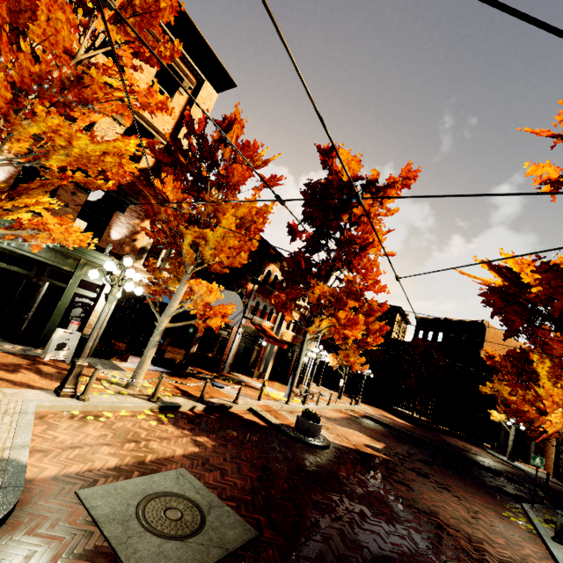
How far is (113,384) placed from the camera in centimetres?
883

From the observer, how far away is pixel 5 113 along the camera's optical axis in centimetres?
477

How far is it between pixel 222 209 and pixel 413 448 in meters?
16.7

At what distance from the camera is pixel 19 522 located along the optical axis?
3.36m

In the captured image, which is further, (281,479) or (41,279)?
(41,279)

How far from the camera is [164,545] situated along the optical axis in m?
3.72

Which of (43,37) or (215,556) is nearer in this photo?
(215,556)

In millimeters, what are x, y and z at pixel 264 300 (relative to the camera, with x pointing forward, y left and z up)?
(21344, 1301, -1434)

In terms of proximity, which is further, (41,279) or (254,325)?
(254,325)

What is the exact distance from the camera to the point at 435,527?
7055 millimetres

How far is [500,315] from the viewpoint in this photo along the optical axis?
1309 cm

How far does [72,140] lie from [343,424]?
1686cm

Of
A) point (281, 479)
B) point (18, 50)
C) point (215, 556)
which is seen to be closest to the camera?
point (215, 556)

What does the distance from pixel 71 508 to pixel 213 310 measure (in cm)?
579

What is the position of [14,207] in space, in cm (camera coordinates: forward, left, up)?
(858, 814, 227)

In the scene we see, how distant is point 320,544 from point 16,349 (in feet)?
33.8

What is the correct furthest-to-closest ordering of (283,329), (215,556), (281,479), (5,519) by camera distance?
(283,329), (281,479), (215,556), (5,519)

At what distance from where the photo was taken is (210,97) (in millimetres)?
13234

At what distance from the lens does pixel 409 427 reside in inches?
977

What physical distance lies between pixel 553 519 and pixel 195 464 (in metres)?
14.2

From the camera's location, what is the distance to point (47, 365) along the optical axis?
8.61 meters

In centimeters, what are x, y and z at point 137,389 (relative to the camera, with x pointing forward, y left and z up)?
(898, 459, -344)

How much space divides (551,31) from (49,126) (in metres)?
7.02
